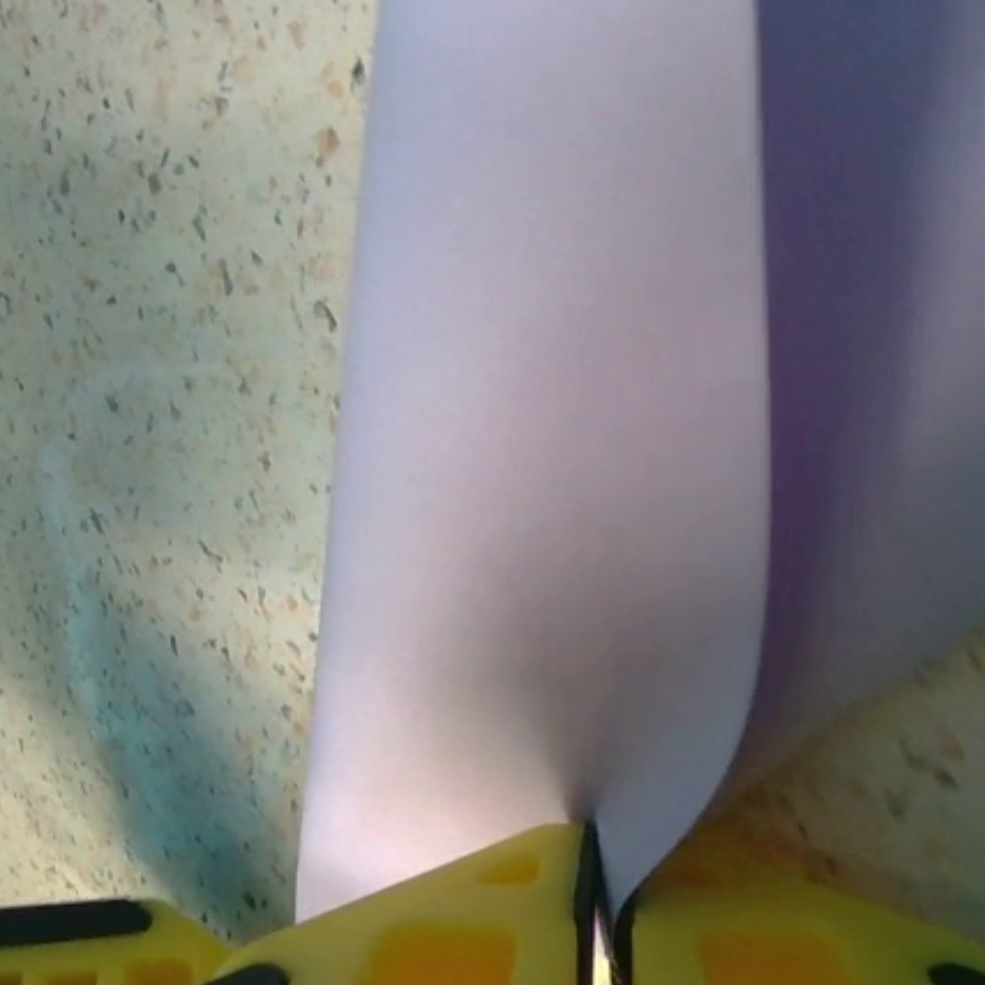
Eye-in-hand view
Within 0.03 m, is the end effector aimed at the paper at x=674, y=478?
no
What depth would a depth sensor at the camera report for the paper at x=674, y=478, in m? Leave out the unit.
0.077
